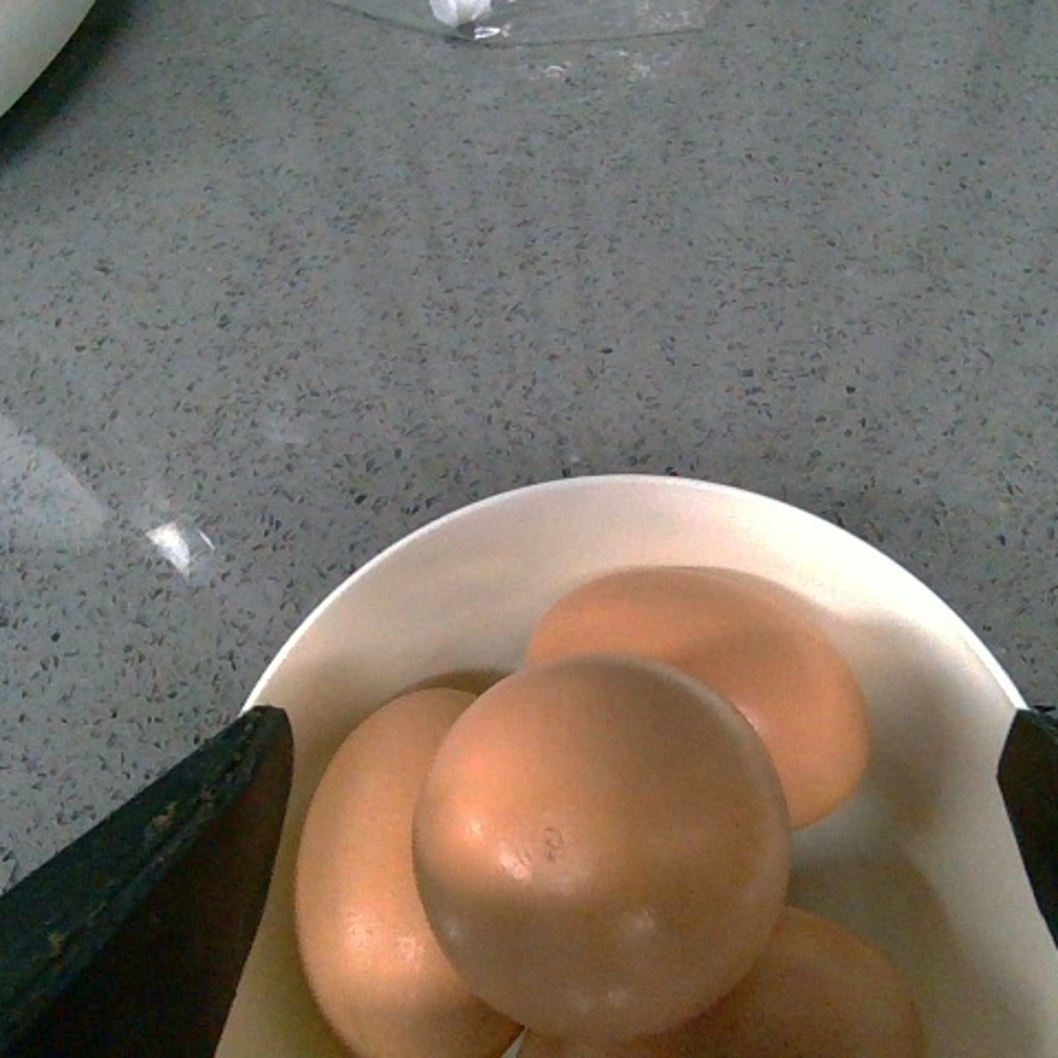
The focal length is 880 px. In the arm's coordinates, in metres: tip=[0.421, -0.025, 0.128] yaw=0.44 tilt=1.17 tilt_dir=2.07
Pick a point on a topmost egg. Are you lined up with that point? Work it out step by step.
Topmost egg: at (605, 871)
Spot straight below the gripper: (630, 736)
Error right in the picture ≈ -0.003 m
Error up in the picture ≈ -0.018 m
Picture right, in the arm's axes = (cos(yaw), sin(yaw)) = (cos(0.44), sin(0.44)) = (0.905, 0.426)
Picture up, in the arm's axes = (-sin(yaw), cos(yaw)) = (-0.426, 0.905)
Move = error right · picture right + error up · picture up = -0.003 · (0.905, 0.426) + (-0.018) · (-0.426, 0.905) = (0.005, -0.018) m
Goal = tip + move = (0.421, -0.025) + (0.005, -0.018) = (0.426, -0.043) m
Distance to move = √(0.005² + (-0.018)²) = 0.019 m
Lined up (within 0.02 m)? 0.019 < 0.02, so yes
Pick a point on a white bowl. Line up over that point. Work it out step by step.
White bowl: at (911, 640)
Spot straight below the gripper: (630, 736)
Error right in the picture ≈ 0.040 m
Error up in the picture ≈ 0.022 m
Picture right, in the arm's axes = (cos(yaw), sin(yaw)) = (cos(0.44), sin(0.44)) = (0.905, 0.426)
Picture up, in the arm's axes = (-sin(yaw), cos(yaw)) = (-0.426, 0.905)
Move = error right · picture right + error up · picture up = 0.040 · (0.905, 0.426) + 0.022 · (-0.426, 0.905) = (0.027, 0.037) m
Goal = tip + move = (0.421, -0.025) + (0.027, 0.037) = (0.448, 0.012) m
Distance to move = √(0.027² + 0.037²) = 0.046 m
Already lined up (within 0.02 m)? 0.046 ≥ 0.02, so no
